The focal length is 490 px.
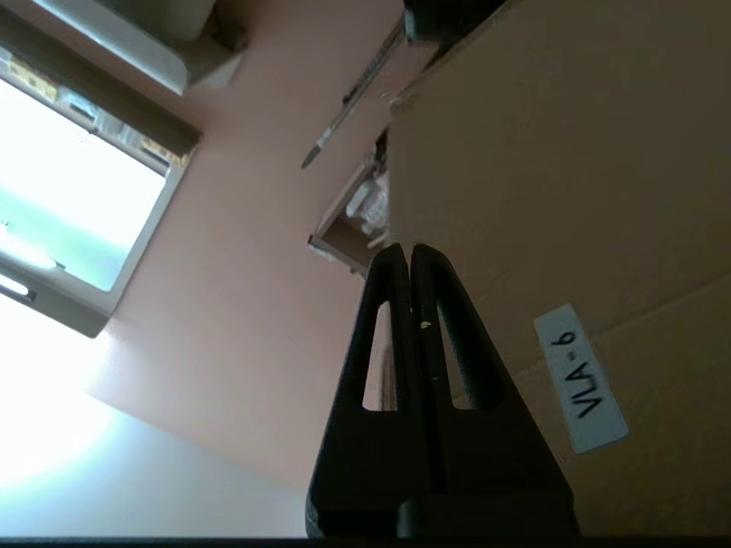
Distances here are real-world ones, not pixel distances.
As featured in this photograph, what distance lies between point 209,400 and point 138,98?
1061mm

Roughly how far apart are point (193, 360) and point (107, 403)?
0.397 metres

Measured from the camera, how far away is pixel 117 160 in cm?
143.9

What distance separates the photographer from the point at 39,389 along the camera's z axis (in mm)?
1704

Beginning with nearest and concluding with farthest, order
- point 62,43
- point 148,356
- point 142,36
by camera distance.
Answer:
point 142,36 < point 62,43 < point 148,356

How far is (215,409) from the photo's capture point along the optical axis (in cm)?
182.3

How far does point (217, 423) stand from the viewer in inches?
72.88

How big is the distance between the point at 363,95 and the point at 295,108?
19.1 centimetres

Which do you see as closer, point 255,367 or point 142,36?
point 142,36

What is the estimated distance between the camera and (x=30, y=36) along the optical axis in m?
1.212

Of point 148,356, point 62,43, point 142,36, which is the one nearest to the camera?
point 142,36

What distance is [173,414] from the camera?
1.831m

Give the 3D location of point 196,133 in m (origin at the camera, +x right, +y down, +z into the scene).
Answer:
(-0.476, -0.395, 1.377)

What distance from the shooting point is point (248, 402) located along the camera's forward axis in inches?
71.35

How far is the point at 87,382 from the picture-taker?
176.4 cm

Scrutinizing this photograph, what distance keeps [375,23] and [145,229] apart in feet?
2.965

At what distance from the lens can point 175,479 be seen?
5.932 ft

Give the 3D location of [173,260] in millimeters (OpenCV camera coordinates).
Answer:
(-615, -42, 1569)

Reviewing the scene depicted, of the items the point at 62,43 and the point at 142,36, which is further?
the point at 62,43

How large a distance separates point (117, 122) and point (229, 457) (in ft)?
4.263

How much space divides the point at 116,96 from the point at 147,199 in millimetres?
316

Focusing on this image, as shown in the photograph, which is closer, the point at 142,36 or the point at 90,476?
the point at 142,36

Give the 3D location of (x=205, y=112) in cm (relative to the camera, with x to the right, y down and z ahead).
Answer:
(-44.2, -44.7, 135.4)
